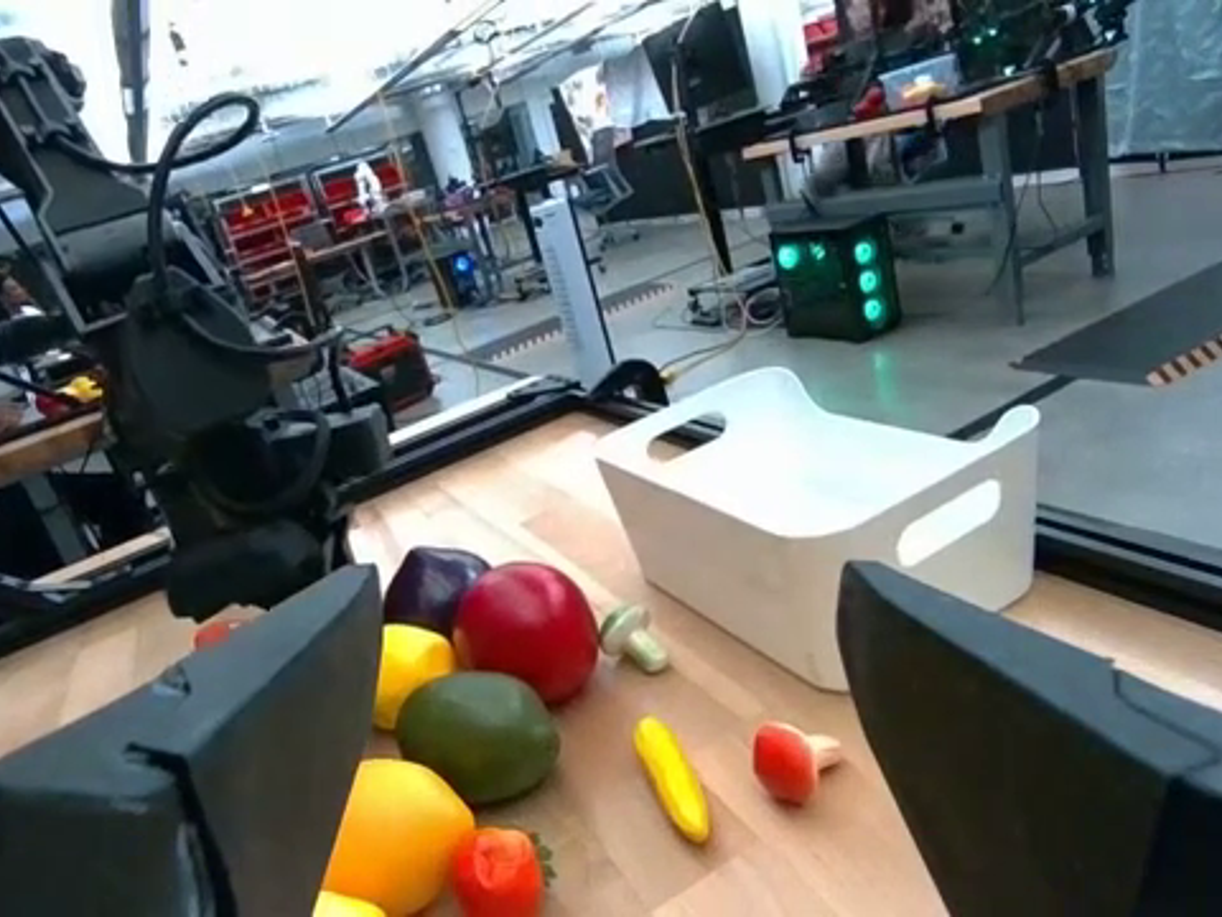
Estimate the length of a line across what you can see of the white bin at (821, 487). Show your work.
True size ≈ 19.6 cm
Edges: (614, 499), (1032, 564)
Size in pixels = sqrt((1032 - 614)^2 + (564 - 499)^2) = 423 px
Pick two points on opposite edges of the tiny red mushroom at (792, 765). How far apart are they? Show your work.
True size ≈ 2.4 cm
Edges: (783, 801), (801, 735)
Size in pixels = sqrt((801 - 783)^2 + (801 - 735)^2) = 68 px
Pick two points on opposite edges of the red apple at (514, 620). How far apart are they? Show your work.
True size ≈ 6.8 cm
Edges: (465, 598), (598, 657)
Size in pixels = sqrt((598 - 465)^2 + (657 - 598)^2) = 145 px
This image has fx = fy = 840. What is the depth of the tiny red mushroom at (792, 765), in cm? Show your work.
Distance = focal length * true size / size in pixels = 840 * 2.4 / 68 = 29.6 cm
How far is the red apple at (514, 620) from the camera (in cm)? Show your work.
Distance = focal length * true size / size in pixels = 840 * 6.8 / 145 = 39.4 cm
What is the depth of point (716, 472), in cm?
51.2
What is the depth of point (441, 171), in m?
5.08
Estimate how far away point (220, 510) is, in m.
0.41
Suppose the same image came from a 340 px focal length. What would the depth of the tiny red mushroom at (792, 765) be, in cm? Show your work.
Distance = focal length * true size / size in pixels = 340 * 2.4 / 68 = 12.0 cm
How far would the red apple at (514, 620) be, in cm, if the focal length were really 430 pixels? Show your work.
Distance = focal length * true size / size in pixels = 430 * 6.8 / 145 = 20.2 cm
